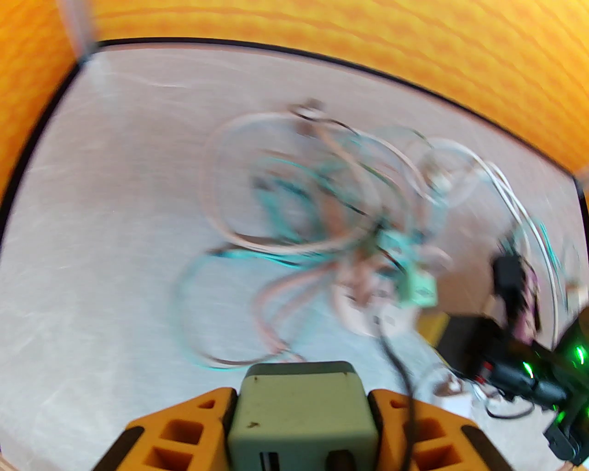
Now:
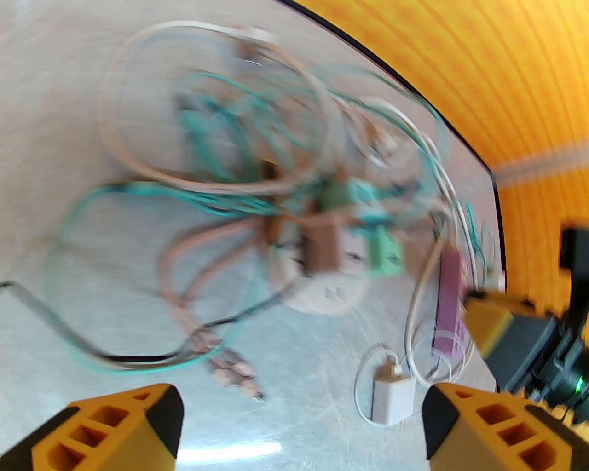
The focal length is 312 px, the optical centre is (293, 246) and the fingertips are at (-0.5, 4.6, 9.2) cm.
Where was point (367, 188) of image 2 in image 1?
[398, 238]
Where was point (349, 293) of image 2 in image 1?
[398, 320]
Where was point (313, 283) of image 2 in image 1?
[365, 314]
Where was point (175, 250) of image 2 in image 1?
[263, 295]
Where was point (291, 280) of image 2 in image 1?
[346, 313]
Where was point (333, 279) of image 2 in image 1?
[378, 310]
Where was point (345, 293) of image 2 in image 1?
[394, 320]
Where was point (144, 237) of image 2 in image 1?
[241, 287]
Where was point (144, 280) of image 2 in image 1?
[241, 316]
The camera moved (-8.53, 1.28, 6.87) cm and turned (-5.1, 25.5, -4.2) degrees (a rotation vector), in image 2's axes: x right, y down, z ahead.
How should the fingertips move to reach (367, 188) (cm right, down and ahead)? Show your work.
In image 1: (398, 238)
Lens distortion: small
Without the rotation = (398, 238) rotated by (5.1, -25.5, 4.2) degrees = (257, 213)
Disparity in x = 257 − 367 = -110 px
Pixels from centre = 257 − 293 = -36 px
Depth = (focal length × move right − pixels from centre × move ahead) ÷ disparity = (312 × (-8.53) − (-36) × 6.87) ÷ (-110) = (-2661.36 − (-247.32)) ÷ (-110) = -2414.04 ÷ (-110) = 21.9 cm
Right of the camera ≈ 5.3 cm
Down from the camera ≈ -4.2 cm
From the fingertips = (right, down, depth) − fingertips = (5.3, -4.2, 21.9) − (-0.5, 4.6, 9.2) = (5.8, -8.8, 12.7) cm
Between the fingers? no
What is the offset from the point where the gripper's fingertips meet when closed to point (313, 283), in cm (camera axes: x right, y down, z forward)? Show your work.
In image 1: (365, 314)
Lens distortion: small
Without the rotation = (365, 314) rotated by (5.1, -25.5, 4.2) degrees = (220, 285)
Disparity in x = 220 − 313 = -93 px
Pixels from centre = 220 − 293 = -73 px
Depth = (focal length × move right − pixels from centre × move ahead) ÷ disparity = (312 × (-8.53) − (-73) × 6.87) ÷ (-93) = (-2661.36 − (-501.51)) ÷ (-93) = -2159.85 ÷ (-93) = 23.2 cm
Right of the camera = (x − centre x) × depth ÷ focal length = (313 − 293) × 23.2 ÷ 312 = 1.5 cm
Down from the camera = (y − centre y) × depth ÷ focal length = (283 − 246) × 23.2 ÷ 312 = 2.8 cm
From the fingertips = (right, down, depth) − fingertips = (1.5, 2.8, 23.2) − (-0.5, 4.6, 9.2) = (2.0, -1.8, 14.0) cm
Between the fingers? no
